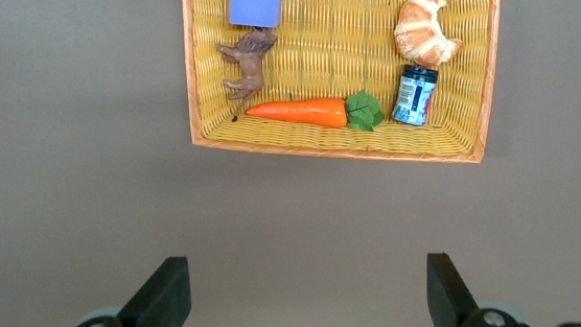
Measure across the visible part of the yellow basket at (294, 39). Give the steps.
Real span ≈ 39.4 cm
Endpoints: (185, 34), (495, 51)
Apparent span = √((495 - 185)² + (51 - 34)²) = 310 px
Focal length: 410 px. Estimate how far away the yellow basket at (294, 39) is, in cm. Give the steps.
Distance from the camera = focal length · real span / apparent span = 410 · 39.4 / 310 = 52.1 cm
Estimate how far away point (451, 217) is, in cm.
62.2
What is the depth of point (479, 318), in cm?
10.5
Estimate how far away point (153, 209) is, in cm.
62.2
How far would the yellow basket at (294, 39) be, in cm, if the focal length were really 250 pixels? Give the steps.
Distance from the camera = focal length · real span / apparent span = 250 · 39.4 / 310 = 31.8 cm
